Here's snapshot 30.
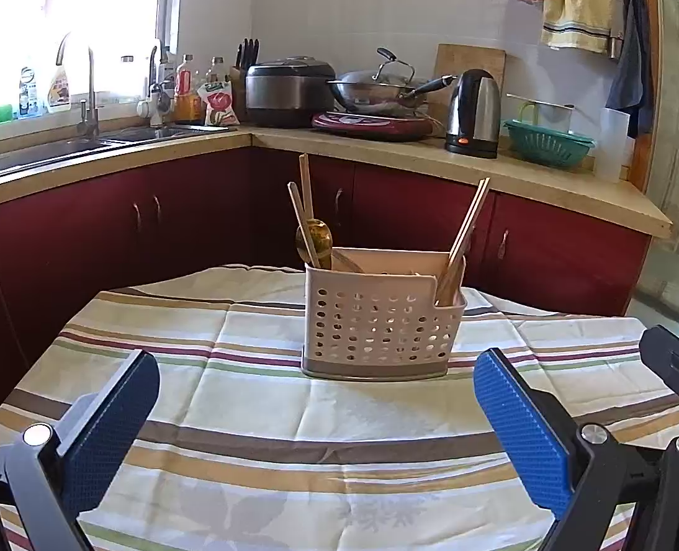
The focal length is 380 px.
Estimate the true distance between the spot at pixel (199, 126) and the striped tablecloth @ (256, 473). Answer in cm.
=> Roughly 117.2 cm
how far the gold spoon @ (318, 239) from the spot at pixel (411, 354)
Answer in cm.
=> Roughly 18.0 cm
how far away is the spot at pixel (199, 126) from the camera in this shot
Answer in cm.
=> Roughly 117.6 cm
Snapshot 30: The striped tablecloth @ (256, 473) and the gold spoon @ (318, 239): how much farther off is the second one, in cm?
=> Roughly 5.8 cm
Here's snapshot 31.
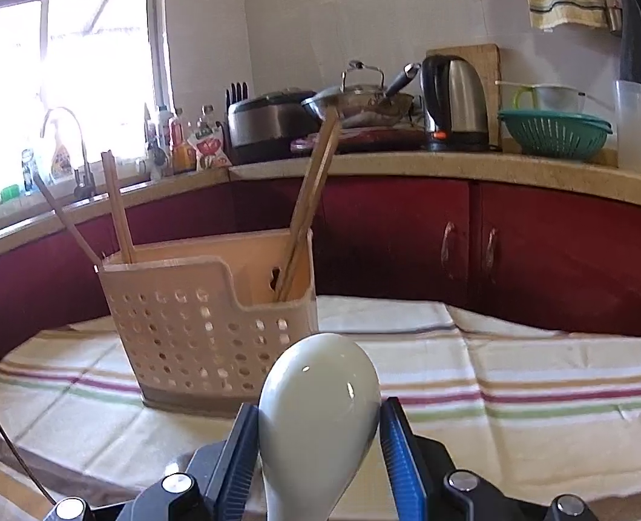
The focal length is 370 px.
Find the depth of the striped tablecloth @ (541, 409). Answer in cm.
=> Roughly 26.1 cm
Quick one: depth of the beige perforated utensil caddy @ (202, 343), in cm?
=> Roughly 27.9 cm
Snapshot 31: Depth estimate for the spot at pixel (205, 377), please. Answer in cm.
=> Roughly 29.2 cm
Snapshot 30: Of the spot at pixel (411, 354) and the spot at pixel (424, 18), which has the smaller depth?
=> The spot at pixel (411, 354)
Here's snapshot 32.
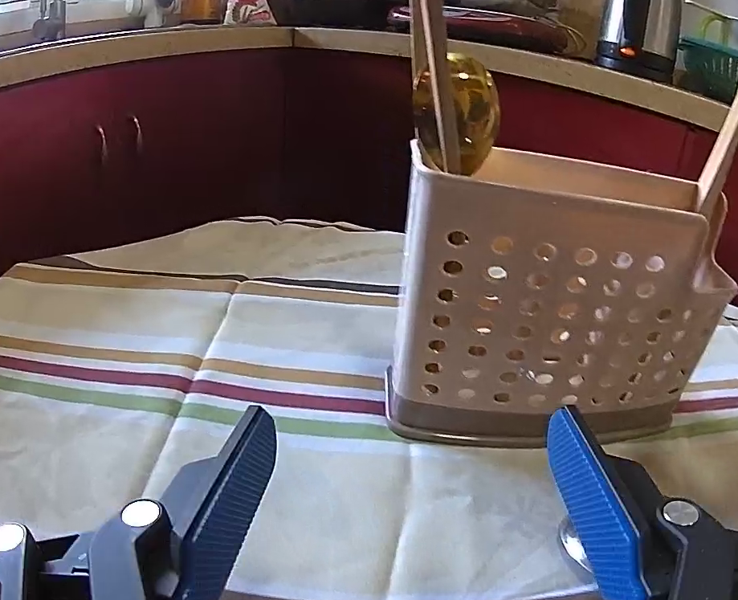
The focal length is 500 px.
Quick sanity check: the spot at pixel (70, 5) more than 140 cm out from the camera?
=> No
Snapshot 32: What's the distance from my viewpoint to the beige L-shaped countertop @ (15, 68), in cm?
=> Roughly 45.7 cm
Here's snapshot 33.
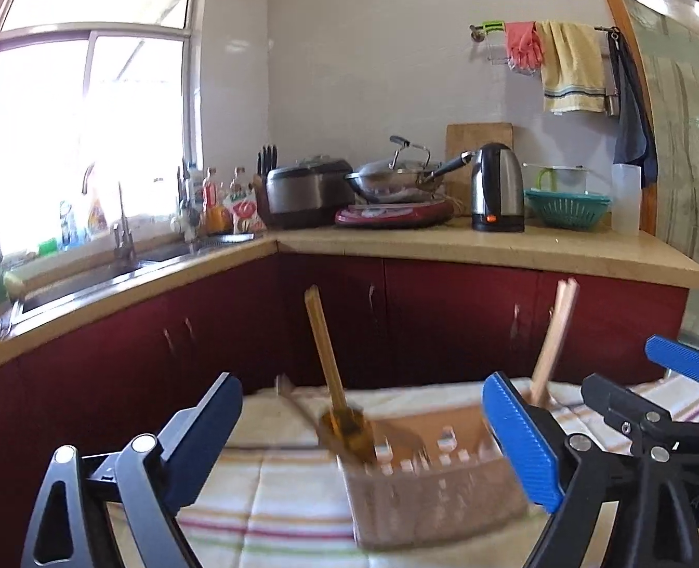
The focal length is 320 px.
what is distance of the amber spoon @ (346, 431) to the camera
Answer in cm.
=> Roughly 19.3 cm
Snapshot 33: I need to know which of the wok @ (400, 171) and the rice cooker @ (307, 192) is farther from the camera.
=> The rice cooker
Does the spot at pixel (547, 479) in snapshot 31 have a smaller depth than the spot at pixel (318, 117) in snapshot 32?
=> Yes
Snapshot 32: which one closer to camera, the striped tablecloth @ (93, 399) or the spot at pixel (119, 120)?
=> The striped tablecloth @ (93, 399)
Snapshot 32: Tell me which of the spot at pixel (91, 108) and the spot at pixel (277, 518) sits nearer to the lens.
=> The spot at pixel (277, 518)
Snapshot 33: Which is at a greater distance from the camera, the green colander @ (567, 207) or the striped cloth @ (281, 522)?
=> The green colander
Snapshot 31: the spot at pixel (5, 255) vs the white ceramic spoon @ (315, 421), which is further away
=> The spot at pixel (5, 255)
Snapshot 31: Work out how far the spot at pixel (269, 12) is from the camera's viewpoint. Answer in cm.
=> Roughly 151.0 cm
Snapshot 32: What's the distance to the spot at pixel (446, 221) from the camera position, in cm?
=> Roughly 19.7 cm
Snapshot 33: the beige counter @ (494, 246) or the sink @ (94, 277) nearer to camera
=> The beige counter
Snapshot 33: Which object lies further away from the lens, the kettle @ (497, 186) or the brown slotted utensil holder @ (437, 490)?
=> The kettle
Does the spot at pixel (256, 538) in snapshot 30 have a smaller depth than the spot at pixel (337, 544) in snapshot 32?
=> No
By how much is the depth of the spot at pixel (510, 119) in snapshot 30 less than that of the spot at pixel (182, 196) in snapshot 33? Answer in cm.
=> 15.9 cm
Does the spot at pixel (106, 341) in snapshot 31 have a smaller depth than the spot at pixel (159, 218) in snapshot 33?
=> Yes
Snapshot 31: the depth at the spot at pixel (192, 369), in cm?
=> Roughly 29.1 cm
